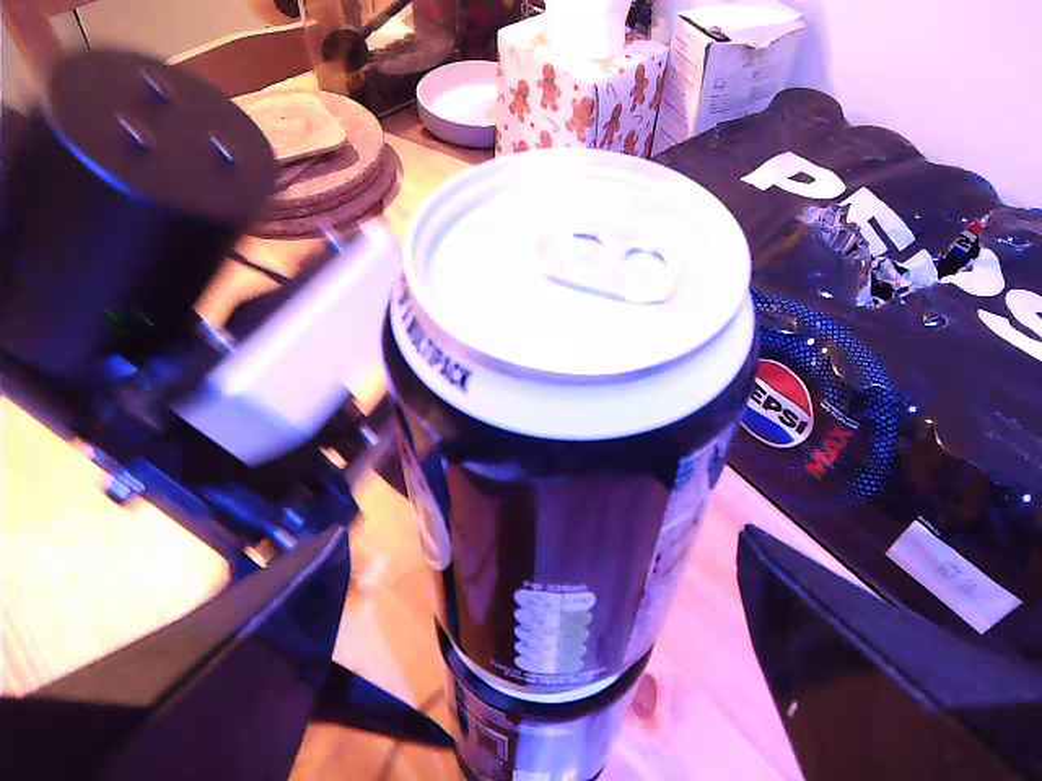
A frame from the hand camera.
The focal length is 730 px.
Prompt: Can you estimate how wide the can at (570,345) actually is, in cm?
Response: Approximately 5.8 centimetres

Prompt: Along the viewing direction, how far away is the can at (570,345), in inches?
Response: Approximately 4.2 inches

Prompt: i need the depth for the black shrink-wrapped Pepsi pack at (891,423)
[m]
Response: Approximately 0.397 metres

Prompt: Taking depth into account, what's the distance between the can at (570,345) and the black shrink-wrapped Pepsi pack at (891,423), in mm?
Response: Approximately 346 millimetres

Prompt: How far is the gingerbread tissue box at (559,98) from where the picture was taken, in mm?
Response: Approximately 620 millimetres

